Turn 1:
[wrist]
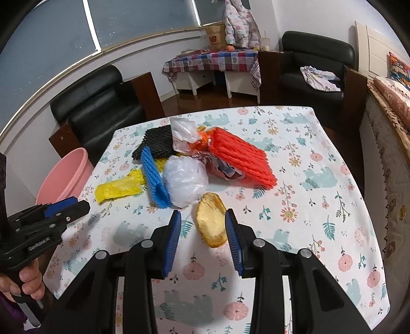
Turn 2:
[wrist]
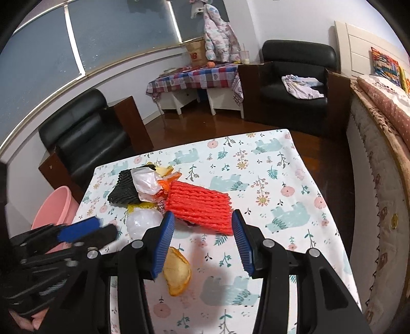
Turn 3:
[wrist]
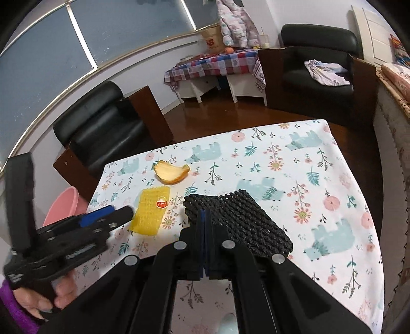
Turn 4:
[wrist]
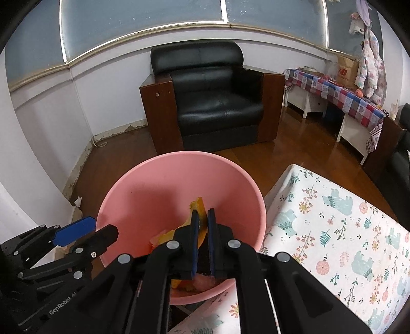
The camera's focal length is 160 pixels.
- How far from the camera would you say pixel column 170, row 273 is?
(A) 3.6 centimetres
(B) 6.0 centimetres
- (B) 6.0 centimetres
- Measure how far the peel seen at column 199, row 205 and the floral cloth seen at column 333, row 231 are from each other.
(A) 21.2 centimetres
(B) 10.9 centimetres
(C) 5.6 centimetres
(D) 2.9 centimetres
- (A) 21.2 centimetres
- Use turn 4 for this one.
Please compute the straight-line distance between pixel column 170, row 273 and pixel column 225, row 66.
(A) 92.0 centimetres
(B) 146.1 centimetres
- (B) 146.1 centimetres
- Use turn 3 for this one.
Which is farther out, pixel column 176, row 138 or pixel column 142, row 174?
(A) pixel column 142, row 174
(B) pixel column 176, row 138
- (B) pixel column 176, row 138
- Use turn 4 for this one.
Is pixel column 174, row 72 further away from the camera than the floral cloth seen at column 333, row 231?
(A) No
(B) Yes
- (B) Yes
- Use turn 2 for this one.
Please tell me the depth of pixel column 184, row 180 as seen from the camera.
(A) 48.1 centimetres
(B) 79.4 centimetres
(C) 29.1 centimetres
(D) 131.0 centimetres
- (C) 29.1 centimetres
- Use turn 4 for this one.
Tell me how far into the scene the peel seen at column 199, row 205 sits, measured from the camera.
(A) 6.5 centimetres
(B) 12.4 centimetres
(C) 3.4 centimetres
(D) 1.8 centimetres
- (B) 12.4 centimetres
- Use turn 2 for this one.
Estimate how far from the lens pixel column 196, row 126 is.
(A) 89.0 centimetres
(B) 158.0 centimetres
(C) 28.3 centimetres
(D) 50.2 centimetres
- (B) 158.0 centimetres
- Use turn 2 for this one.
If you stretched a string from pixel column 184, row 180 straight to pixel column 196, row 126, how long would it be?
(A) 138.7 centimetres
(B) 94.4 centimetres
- (A) 138.7 centimetres
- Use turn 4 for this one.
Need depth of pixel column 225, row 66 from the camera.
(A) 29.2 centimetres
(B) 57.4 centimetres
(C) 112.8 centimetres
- (C) 112.8 centimetres
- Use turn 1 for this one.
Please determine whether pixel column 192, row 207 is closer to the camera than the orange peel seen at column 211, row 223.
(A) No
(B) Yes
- (A) No
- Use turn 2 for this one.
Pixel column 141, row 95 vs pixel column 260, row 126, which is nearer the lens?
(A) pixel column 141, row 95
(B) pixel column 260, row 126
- (B) pixel column 260, row 126
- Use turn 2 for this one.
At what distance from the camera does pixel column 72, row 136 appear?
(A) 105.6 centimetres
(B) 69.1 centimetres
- (A) 105.6 centimetres
